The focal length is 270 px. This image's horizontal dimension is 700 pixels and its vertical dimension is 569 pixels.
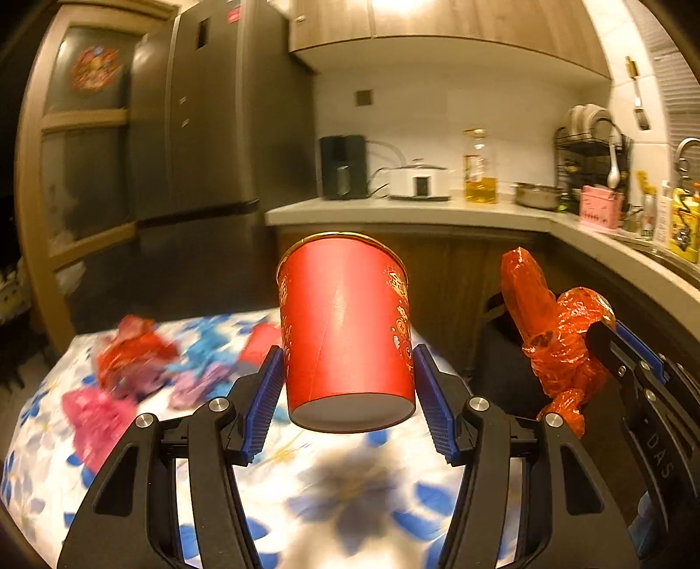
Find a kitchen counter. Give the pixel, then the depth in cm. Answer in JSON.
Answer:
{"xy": [437, 212], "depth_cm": 78.7}

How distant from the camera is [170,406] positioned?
0.269m

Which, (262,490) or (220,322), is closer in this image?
(262,490)

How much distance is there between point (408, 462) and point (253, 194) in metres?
0.875

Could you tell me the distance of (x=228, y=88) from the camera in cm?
64.9

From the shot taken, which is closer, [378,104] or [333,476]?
[333,476]

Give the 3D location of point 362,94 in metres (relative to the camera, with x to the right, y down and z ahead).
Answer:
(0.072, -1.007, 1.160)

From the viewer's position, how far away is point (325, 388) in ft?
0.280

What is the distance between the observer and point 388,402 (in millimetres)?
91

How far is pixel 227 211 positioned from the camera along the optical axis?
0.827 metres

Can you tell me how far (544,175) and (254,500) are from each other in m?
1.647

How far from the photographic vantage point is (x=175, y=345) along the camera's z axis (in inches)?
12.65

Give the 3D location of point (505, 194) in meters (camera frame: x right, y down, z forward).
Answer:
(0.815, -0.477, 1.173)

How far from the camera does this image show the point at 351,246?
0.425 ft

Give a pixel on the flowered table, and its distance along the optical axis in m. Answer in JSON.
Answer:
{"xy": [350, 494], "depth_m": 0.188}

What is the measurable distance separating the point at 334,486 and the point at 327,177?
3.749 feet

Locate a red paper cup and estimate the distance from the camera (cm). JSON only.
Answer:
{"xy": [345, 332], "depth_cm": 9.9}

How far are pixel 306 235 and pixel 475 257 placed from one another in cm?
58.8

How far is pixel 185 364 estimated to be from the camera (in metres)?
0.291

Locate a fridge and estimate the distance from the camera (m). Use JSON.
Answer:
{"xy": [197, 131], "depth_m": 0.729}

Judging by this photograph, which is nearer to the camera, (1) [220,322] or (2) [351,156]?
(1) [220,322]
